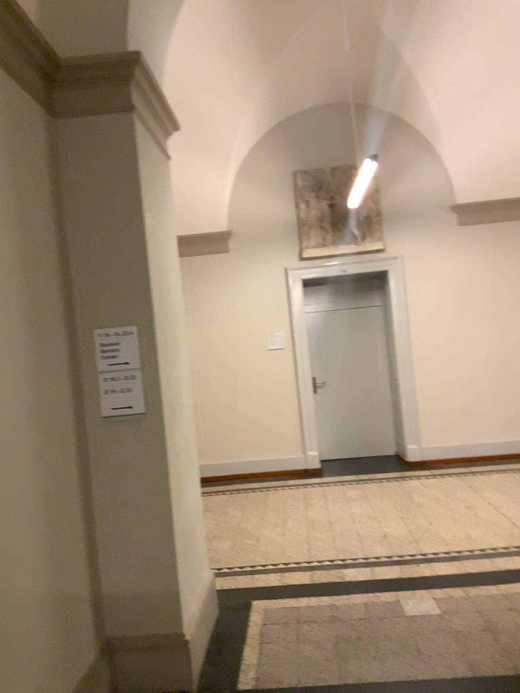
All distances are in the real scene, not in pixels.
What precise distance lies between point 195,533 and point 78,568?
66 centimetres

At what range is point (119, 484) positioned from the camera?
2.75 metres

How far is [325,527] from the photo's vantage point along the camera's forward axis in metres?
4.64

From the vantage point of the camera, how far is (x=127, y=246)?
9.09 feet

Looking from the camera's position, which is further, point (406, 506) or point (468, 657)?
point (406, 506)

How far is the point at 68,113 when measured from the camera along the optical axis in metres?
2.71

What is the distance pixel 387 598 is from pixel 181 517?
4.60 feet

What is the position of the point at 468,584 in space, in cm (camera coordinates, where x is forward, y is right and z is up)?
(350, 128, -150)

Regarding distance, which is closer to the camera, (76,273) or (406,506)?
(76,273)

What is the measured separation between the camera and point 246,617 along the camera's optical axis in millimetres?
3338

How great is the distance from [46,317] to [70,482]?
731 mm

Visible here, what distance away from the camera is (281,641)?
9.87ft

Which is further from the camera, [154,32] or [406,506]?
[406,506]

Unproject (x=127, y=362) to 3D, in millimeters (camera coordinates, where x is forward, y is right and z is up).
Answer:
(2754, -631, -114)

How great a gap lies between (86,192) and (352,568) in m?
2.92

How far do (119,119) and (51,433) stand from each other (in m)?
1.53

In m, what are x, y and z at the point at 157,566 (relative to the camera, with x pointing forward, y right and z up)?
(2.78, -0.49, -1.10)

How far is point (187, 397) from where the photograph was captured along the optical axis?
3295 millimetres

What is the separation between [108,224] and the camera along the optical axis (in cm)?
278

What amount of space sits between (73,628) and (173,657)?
0.54 meters

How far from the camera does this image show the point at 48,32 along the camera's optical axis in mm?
2562
